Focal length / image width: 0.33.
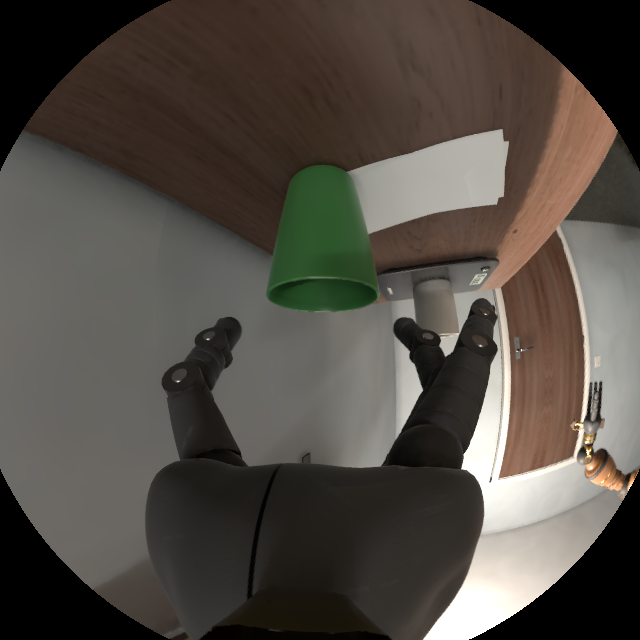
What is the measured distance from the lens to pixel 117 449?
0.268 ft

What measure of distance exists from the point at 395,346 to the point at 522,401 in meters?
1.077

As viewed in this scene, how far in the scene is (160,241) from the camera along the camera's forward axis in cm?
13.8

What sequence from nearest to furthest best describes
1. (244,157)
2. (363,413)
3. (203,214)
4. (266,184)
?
(244,157) → (266,184) → (203,214) → (363,413)

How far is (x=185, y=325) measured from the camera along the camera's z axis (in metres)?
0.161

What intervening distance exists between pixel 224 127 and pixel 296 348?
11.34 inches

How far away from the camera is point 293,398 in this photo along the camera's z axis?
0.296 metres

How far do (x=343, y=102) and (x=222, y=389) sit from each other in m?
0.252

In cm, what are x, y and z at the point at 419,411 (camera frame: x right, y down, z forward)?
(2.7, 2.4, 4.9)

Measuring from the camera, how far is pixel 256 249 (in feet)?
0.843

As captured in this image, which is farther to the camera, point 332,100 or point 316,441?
point 316,441

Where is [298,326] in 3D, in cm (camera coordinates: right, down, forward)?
(-3.4, 1.0, 33.2)

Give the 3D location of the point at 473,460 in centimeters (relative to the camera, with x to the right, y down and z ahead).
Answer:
(111.9, 102.4, 102.1)

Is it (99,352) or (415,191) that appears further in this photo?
(415,191)

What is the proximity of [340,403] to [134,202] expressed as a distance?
490 millimetres

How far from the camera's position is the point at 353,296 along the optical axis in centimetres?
16.4

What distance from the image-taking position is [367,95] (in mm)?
71

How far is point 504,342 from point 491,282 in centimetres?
110.5

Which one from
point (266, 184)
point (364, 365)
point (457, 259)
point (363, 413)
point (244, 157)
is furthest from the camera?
point (364, 365)

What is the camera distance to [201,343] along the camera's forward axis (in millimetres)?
105

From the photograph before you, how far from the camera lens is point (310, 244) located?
4.28 inches

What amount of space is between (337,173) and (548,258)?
6.379 ft
